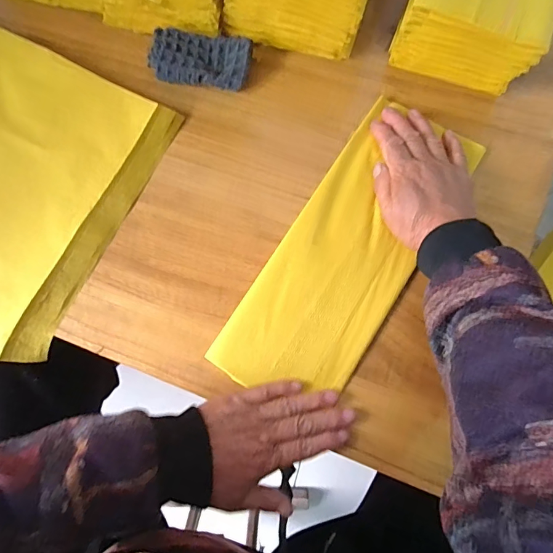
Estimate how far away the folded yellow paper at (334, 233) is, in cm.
39.3
